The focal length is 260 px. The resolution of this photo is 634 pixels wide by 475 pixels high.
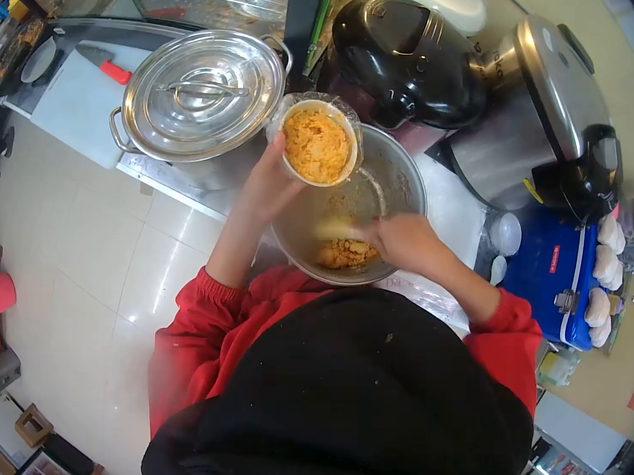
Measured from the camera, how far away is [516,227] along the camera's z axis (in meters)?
0.534

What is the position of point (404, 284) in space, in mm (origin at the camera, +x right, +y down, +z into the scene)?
(174, 93, 497)

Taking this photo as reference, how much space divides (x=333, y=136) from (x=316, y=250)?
8.36 inches

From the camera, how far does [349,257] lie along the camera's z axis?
0.467m

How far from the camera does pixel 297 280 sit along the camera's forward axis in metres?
0.413

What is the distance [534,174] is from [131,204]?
5.071 feet

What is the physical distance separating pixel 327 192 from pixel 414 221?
8.21 inches

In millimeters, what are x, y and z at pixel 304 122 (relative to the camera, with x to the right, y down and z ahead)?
(-13, -130, 277)

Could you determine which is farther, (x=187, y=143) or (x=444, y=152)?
(x=444, y=152)

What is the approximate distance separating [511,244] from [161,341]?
744 millimetres

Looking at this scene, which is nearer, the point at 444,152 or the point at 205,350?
the point at 205,350

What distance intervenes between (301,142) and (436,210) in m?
0.397

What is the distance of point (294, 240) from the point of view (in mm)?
435

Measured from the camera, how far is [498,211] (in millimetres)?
536

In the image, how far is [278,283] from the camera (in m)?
0.419

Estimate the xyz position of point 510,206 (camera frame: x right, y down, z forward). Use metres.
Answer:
(0.476, -0.072, 0.513)

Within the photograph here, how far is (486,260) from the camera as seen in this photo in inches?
22.09

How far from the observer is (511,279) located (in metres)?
0.536

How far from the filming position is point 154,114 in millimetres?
269

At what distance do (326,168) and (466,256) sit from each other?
0.449 m
